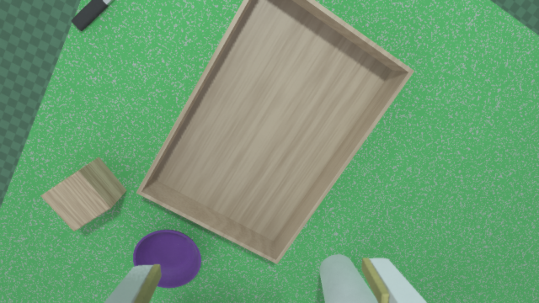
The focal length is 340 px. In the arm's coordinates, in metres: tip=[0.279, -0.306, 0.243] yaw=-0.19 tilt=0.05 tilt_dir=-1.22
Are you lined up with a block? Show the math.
Block: at (85, 194)
Where the gripper would land: (252, 109)
Gap right in the image ~ -0.180 m
Gap up in the image ~ -0.080 m
Image right, in the arm's axes = (cos(yaw), sin(yaw)) = (cos(-0.19), sin(-0.19)) = (0.982, -0.189)
Image up, in the arm's axes = (-sin(yaw), cos(yaw)) = (0.189, 0.982)
Move = gap right * image right + gap up * image up = -0.180 * (0.982, -0.189) + (-0.080) * (0.189, 0.982) = (-0.192, -0.045) m
Goal = tip + move = (0.279, -0.306) + (-0.192, -0.045) = (0.087, -0.351) m
Distance to move = sqrt((-0.192)**2 + (-0.045)**2) = 0.197 m
Lined up (within 0.02 m)? 0.197 >= 0.02, so no
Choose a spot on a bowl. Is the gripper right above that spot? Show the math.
Bowl: at (170, 257)
Where the gripper would land: (252, 109)
Gap right in the image ~ -0.112 m
Gap up in the image ~ -0.193 m
Image right, in the arm's axes = (cos(yaw), sin(yaw)) = (cos(-0.19), sin(-0.19)) = (0.982, -0.189)
Image up, in the arm's axes = (-sin(yaw), cos(yaw)) = (0.189, 0.982)
Move = gap right * image right + gap up * image up = -0.112 * (0.982, -0.189) + (-0.193) * (0.189, 0.982) = (-0.146, -0.168) m
Goal = tip + move = (0.279, -0.306) + (-0.146, -0.168) = (0.133, -0.474) m
Distance to move = sqrt((-0.146)**2 + (-0.168)**2) = 0.223 m
Lined up (within 0.02 m)? 0.223 >= 0.02, so no
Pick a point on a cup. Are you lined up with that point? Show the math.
Cup: at (344, 282)
Where the gripper would land: (252, 109)
Gap right in the image ~ 0.103 m
Gap up in the image ~ -0.197 m
Image right, in the arm's axes = (cos(yaw), sin(yaw)) = (cos(-0.19), sin(-0.19)) = (0.982, -0.189)
Image up, in the arm's axes = (-sin(yaw), cos(yaw)) = (0.189, 0.982)
Move = gap right * image right + gap up * image up = 0.103 * (0.982, -0.189) + (-0.197) * (0.189, 0.982) = (0.064, -0.213) m
Goal = tip + move = (0.279, -0.306) + (0.064, -0.213) = (0.343, -0.519) m
Distance to move = sqrt(0.064**2 + (-0.213)**2) = 0.222 m
Lined up (within 0.02 m)? 0.222 >= 0.02, so no
